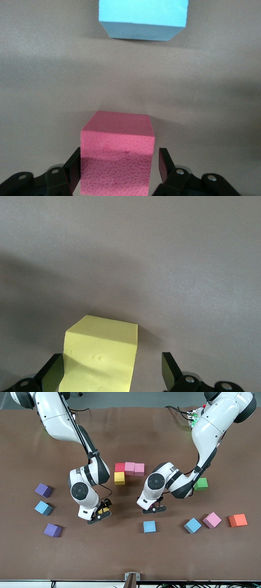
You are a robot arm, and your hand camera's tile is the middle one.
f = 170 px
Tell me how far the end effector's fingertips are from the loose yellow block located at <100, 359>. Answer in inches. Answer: Looks like 1in.
